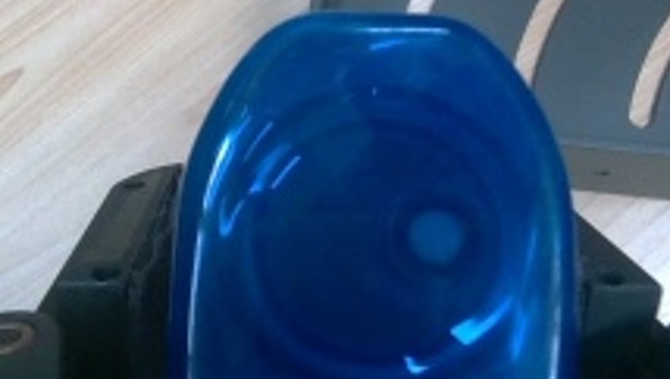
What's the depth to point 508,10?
Roughly 24.2 centimetres from the viewpoint.
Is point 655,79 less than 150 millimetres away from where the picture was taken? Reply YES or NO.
NO
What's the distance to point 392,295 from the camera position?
Looks like 7.8 centimetres.
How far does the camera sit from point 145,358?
It's roughly 8.0 centimetres from the lens.
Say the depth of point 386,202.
I'd say 8.0 centimetres.
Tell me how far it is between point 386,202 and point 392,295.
approx 1.1 centimetres
